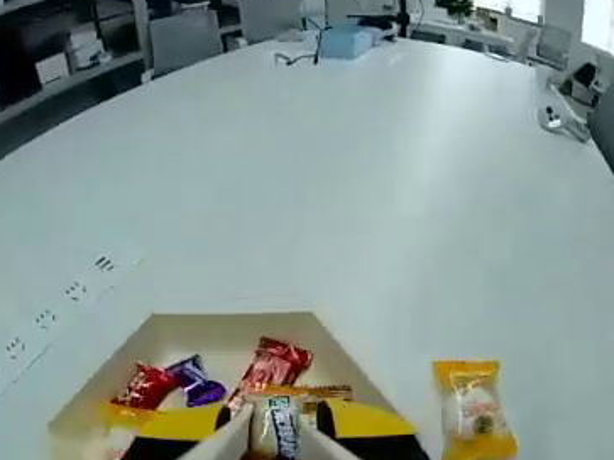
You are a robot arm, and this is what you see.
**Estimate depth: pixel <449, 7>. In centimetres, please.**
280.0 centimetres

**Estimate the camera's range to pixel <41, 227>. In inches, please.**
14.2 inches

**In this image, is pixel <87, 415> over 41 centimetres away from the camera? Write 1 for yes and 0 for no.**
0

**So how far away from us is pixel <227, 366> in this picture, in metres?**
0.221 metres

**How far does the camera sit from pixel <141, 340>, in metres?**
0.212 metres

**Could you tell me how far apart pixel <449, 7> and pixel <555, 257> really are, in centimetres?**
351.8 centimetres

